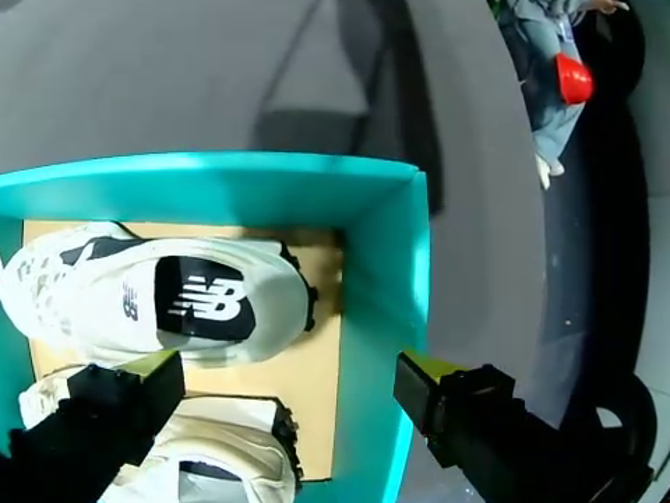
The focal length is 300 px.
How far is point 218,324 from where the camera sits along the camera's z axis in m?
0.19

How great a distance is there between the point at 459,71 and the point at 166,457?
48.5 cm

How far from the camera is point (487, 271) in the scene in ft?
0.98

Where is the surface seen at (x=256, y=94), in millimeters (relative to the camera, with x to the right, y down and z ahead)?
(-73, -153, 251)

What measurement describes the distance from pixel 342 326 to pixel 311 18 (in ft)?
1.10

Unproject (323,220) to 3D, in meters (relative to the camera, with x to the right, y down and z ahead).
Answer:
(-0.009, -0.024, 0.221)

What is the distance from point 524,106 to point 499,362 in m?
0.35

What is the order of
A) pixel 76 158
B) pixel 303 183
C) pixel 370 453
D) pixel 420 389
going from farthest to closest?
pixel 76 158 > pixel 370 453 > pixel 303 183 > pixel 420 389

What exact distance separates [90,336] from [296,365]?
173 millimetres

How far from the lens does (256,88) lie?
0.824ft

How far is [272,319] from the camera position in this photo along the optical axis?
134mm

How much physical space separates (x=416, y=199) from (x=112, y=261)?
16.7 cm

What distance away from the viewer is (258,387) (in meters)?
0.24

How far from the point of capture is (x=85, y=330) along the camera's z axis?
0.13 m

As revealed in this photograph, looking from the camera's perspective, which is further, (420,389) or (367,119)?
(367,119)

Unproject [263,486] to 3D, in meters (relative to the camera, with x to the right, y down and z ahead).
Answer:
(-0.041, 0.153, 0.142)

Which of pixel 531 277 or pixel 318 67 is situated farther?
pixel 531 277

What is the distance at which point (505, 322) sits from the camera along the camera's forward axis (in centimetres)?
30.7

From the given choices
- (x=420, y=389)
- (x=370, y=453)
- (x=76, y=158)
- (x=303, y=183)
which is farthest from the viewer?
(x=76, y=158)

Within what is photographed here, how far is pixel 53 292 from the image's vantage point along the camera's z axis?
0.13m

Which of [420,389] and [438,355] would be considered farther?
[438,355]

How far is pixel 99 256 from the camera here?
0.14m

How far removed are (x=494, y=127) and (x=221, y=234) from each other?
33.8 centimetres
